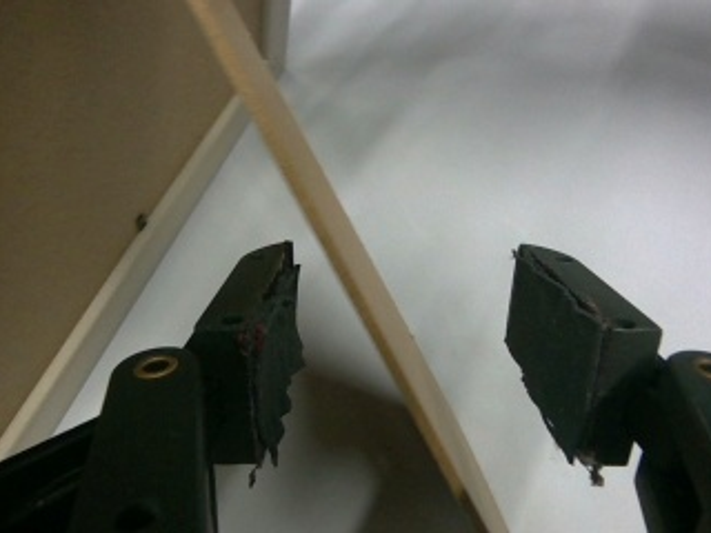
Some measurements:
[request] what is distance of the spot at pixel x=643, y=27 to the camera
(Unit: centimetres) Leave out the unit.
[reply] 24.0
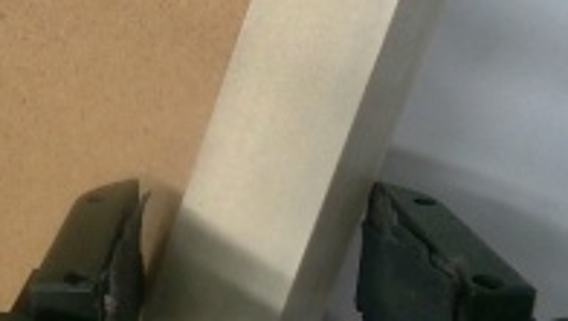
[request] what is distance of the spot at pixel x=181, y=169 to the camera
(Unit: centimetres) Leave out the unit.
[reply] 9.9
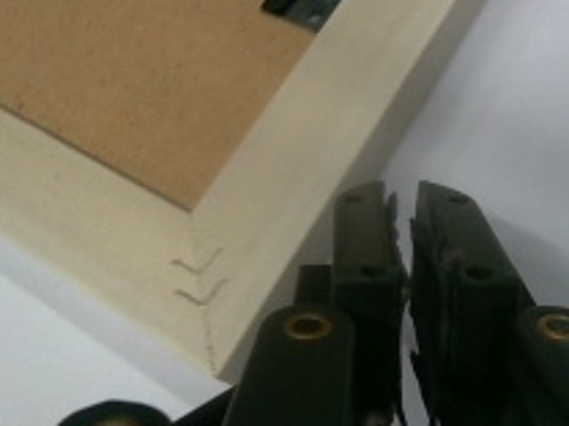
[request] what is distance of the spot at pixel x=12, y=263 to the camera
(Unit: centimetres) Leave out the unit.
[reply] 14.5
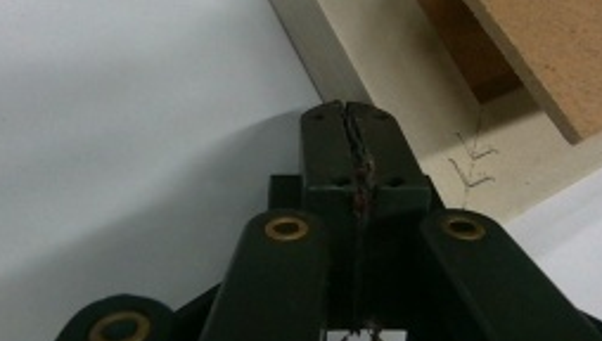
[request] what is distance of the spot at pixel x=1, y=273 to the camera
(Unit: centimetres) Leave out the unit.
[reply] 10.9
